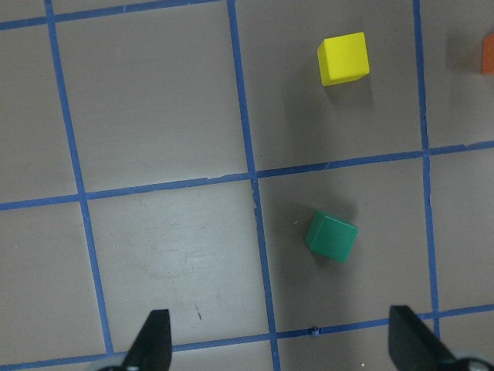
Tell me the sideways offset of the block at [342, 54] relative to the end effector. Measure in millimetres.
right by 97
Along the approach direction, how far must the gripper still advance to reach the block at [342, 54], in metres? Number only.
0.294
